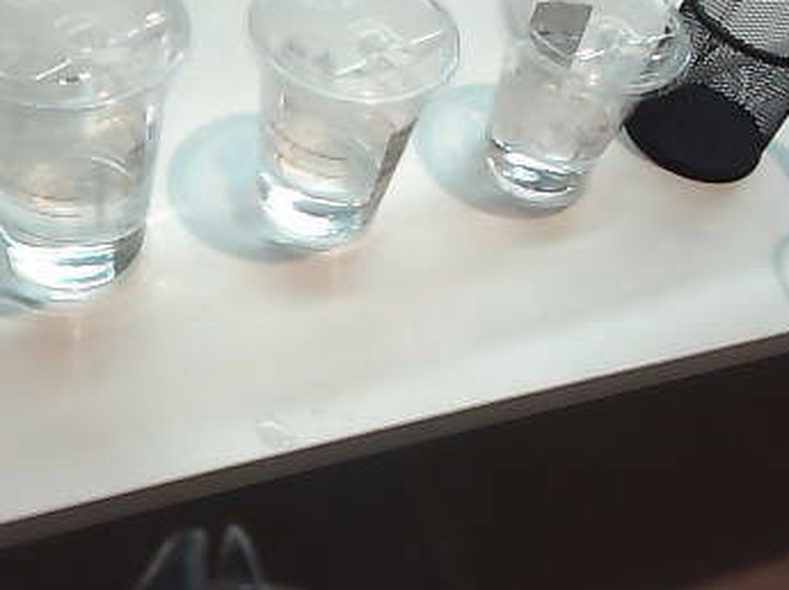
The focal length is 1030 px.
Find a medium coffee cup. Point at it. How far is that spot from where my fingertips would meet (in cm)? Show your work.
Where the fingertips would meet: pixel (210, 576), depth: about 9.5 cm
Medium coffee cup: pixel (348, 97), depth: about 43.7 cm
Forward = object depth - fingertip depth = 43.7 - 9.5 = 34.2 cm
Right of the fingertips: about 2.5 cm
Down from the fingertips: about -6.5 cm
Total distance = sqrt(forward^2 + right^2 + down^2) = sqrt(34.2^2 + 2.5^2 + (-6.5)^2) = 34.9 cm
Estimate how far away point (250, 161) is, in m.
0.564
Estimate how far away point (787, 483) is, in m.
1.241
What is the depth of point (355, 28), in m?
0.460
